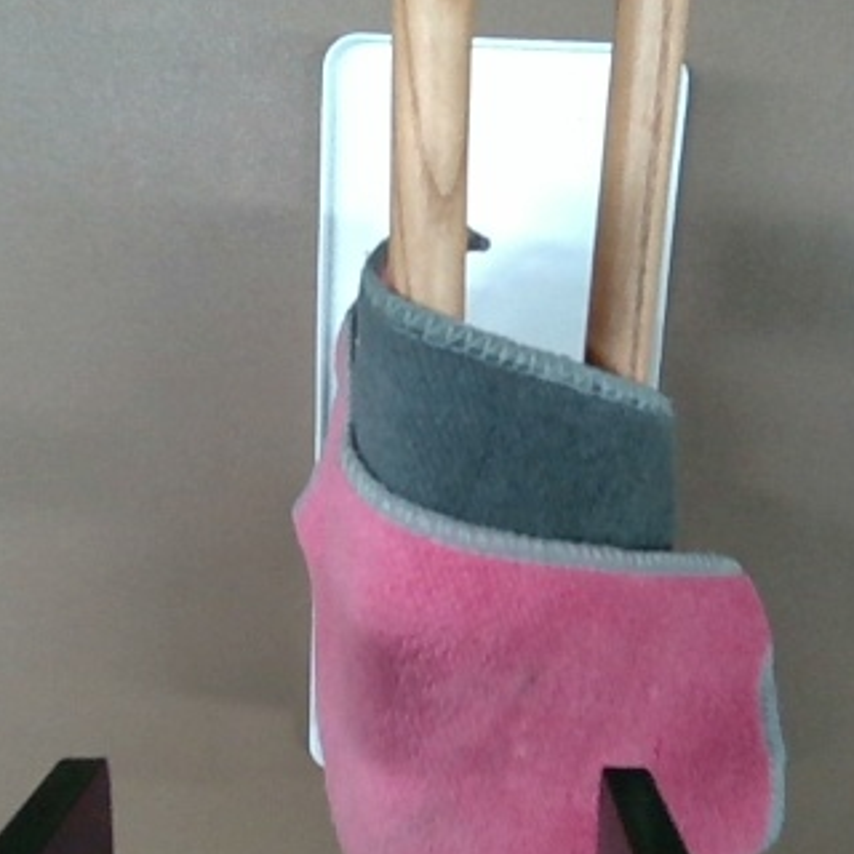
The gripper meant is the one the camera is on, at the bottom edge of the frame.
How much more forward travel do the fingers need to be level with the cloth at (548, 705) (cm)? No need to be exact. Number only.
6
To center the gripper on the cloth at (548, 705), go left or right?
right
